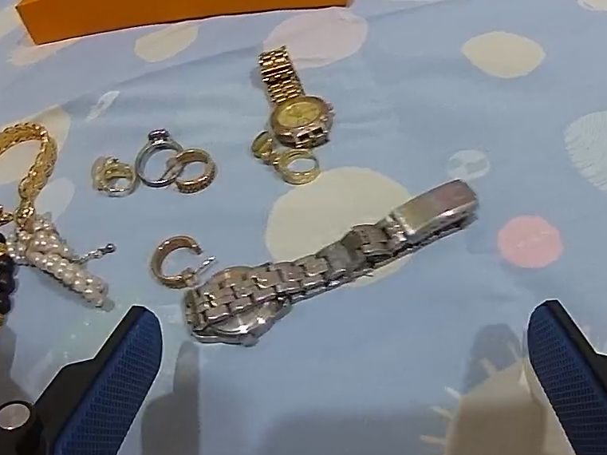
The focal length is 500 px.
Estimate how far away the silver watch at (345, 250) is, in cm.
14.8
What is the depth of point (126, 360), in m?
0.091
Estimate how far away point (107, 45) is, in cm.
24.7
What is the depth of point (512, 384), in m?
0.117
